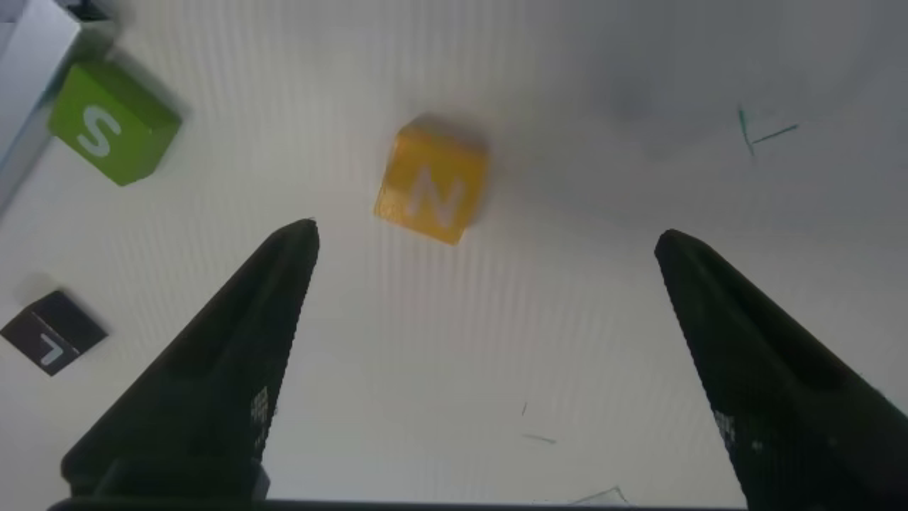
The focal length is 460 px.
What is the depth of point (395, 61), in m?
0.14
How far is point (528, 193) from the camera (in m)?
0.16
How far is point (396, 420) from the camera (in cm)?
21.4
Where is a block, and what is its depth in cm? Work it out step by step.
Location: (111, 121)
Edge pixels: (82, 156), (138, 85)
Apparent span = √((138 − 82)² + (156 − 85)²) = 90 px
Actual span ≈ 3.1 cm
Depth = focal length × actual span ÷ apparent span = 460 × 3.1 ÷ 90 = 15.8 cm
